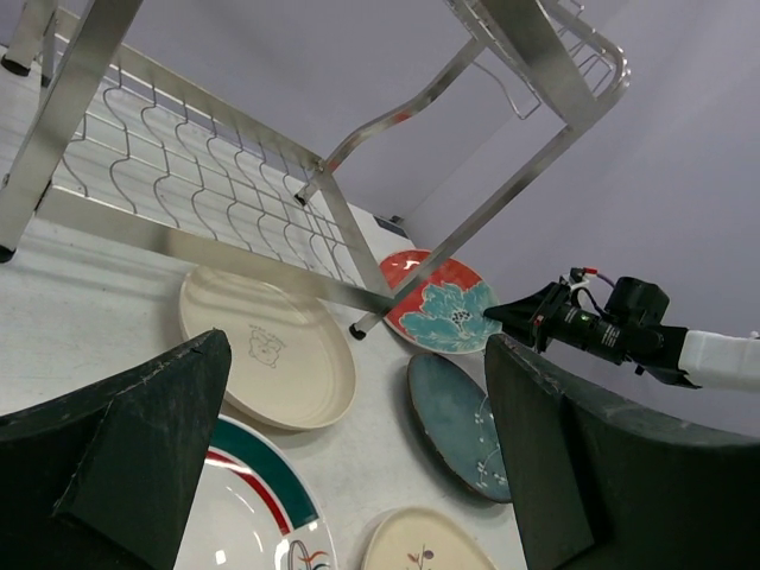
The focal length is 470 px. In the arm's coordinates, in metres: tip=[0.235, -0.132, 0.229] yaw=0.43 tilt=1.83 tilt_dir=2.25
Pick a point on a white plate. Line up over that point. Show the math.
White plate: at (257, 517)
Going straight down, the gripper lands: below the image
Offset right in the image ≈ 0.089 m
Offset up in the image ≈ 0.083 m
Image right, in the arm's axes = (cos(yaw), sin(yaw)) = (cos(0.43), sin(0.43)) = (0.909, 0.417)
Image up, in the arm's axes = (-sin(yaw), cos(yaw)) = (-0.417, 0.909)
Move = offset right × image right + offset up × image up = 0.089 × (0.909, 0.417) + 0.083 × (-0.417, 0.909) = (0.046, 0.113) m
Goal = tip + move = (0.235, -0.132) + (0.046, 0.113) = (0.281, -0.019) m
Length of the move = √(0.046² + 0.113²) = 0.122 m
Lined up to begin with (within 0.02 m)? 0.122 ≥ 0.02, so no
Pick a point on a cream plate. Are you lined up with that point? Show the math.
Cream plate: at (416, 539)
Going straight down, the gripper lands: below the image
Offset right in the image ≈ 0.248 m
Offset up in the image ≈ 0.131 m
Image right, in the arm's axes = (cos(yaw), sin(yaw)) = (cos(0.43), sin(0.43)) = (0.909, 0.417)
Image up, in the arm's axes = (-sin(yaw), cos(yaw)) = (-0.417, 0.909)
Move = offset right × image right + offset up × image up = 0.248 × (0.909, 0.417) + 0.131 × (-0.417, 0.909) = (0.171, 0.222) m
Goal = tip + move = (0.235, -0.132) + (0.171, 0.222) = (0.406, 0.090) m
Length of the move = √(0.171² + 0.222²) = 0.280 m
Lined up (within 0.02 m)? 0.280 ≥ 0.02, so no
